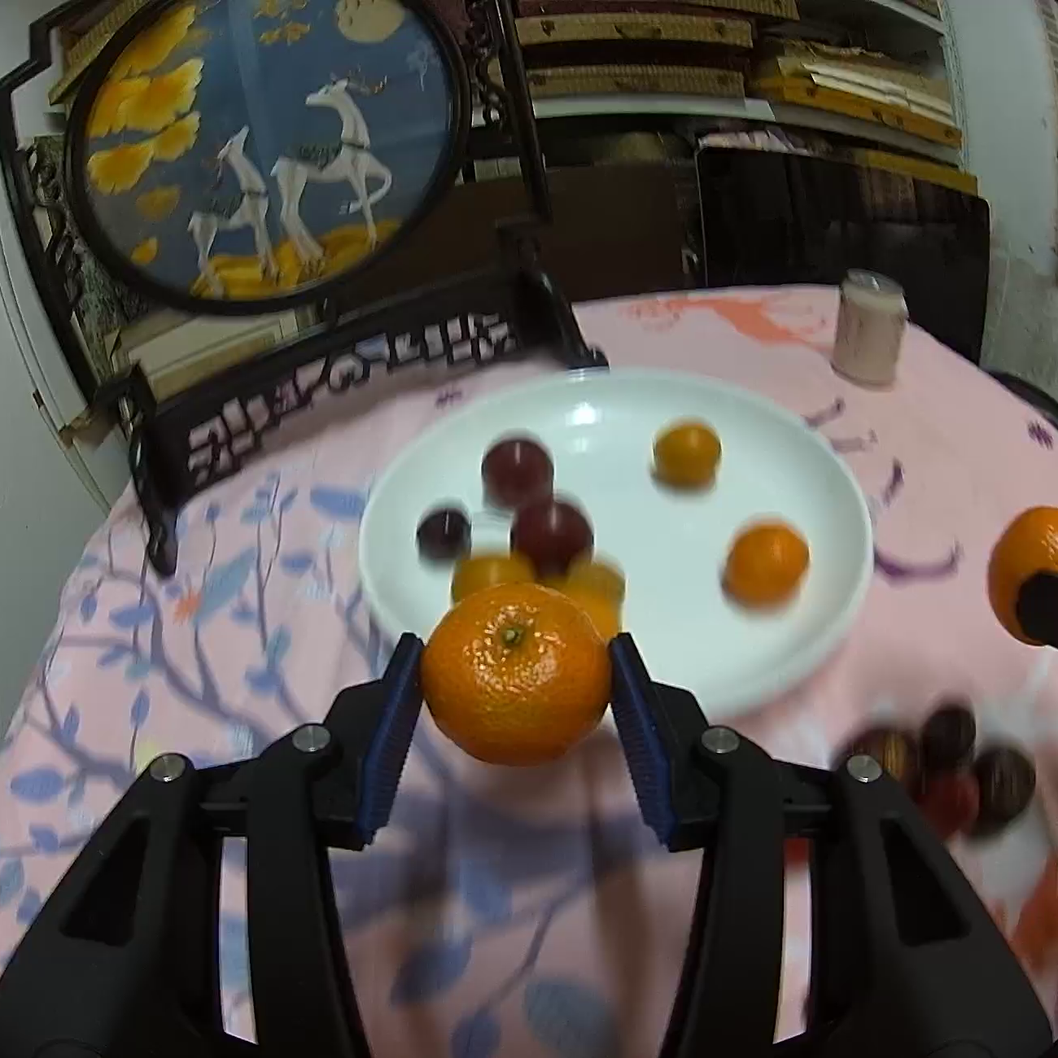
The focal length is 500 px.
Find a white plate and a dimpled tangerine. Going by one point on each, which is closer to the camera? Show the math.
White plate: at (799, 652), depth ≈ 16.1 cm
Dimpled tangerine: at (518, 684), depth ≈ 9.9 cm
Depths: 9.9 < 16.1
Closer to the camera: dimpled tangerine
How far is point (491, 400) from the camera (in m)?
0.327
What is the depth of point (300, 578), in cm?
27.0
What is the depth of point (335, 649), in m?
0.229
